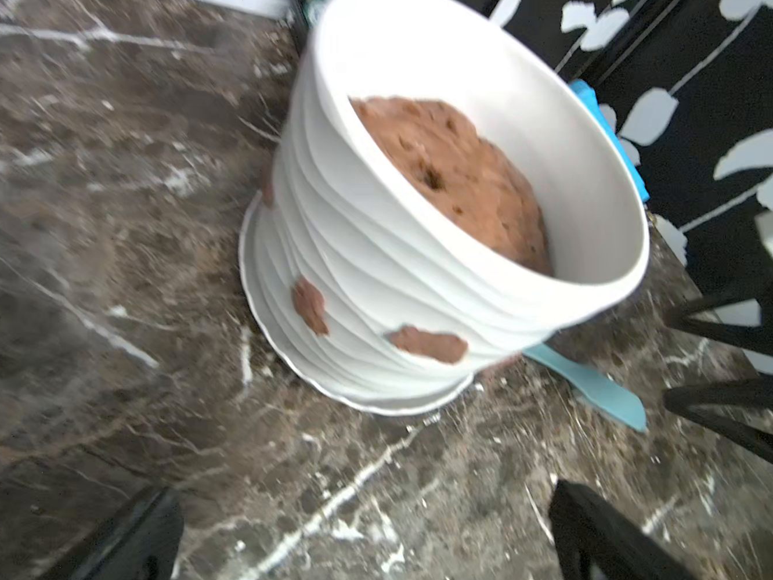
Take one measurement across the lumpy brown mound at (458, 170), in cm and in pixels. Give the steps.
Real span: about 15.3 cm
Edges: (385, 98), (549, 259)
Span in pixels = sqrt((549 - 385)^2 + (259 - 98)^2) = 230 px
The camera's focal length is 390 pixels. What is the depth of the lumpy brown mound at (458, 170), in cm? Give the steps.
Depth = focal length * real span / span in pixels = 390 * 15.3 / 230 = 25.9 cm
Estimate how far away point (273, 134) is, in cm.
37.7
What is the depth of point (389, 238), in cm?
15.0
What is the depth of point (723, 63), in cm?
63.4
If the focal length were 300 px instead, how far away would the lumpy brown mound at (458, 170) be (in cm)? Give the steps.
Depth = focal length * real span / span in pixels = 300 * 15.3 / 230 = 20.0 cm
